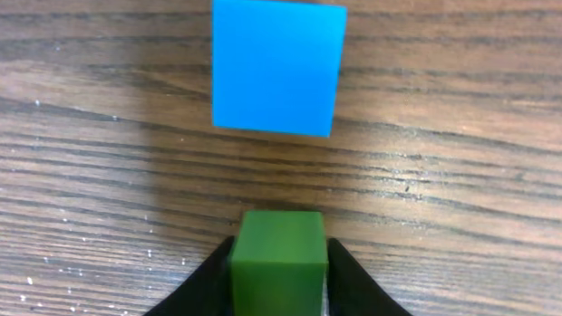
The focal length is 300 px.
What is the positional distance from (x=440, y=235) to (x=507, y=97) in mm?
49

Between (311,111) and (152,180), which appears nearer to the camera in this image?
(311,111)

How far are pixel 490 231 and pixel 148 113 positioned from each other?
121mm

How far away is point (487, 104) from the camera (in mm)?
87

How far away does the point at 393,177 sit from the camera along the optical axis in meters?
0.10

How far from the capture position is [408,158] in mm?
93

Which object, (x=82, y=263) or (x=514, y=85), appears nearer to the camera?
(x=514, y=85)

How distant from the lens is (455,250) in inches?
4.09

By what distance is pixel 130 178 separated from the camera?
0.332ft

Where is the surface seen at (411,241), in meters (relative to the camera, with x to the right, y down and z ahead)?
(0.046, 0.029, 0.103)

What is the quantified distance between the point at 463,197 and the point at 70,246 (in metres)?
0.14

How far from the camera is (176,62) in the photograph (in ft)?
0.29

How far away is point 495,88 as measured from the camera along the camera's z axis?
85mm

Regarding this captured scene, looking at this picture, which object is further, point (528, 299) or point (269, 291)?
point (528, 299)

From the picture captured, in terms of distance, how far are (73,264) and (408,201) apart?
127 millimetres

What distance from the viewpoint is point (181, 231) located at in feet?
0.35

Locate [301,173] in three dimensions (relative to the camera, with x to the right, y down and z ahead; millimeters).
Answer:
(7, 5, 97)

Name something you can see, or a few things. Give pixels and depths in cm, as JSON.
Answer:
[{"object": "blue cube", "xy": [278, 65], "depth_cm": 6.9}, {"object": "green cube", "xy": [278, 261], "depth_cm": 7.7}]
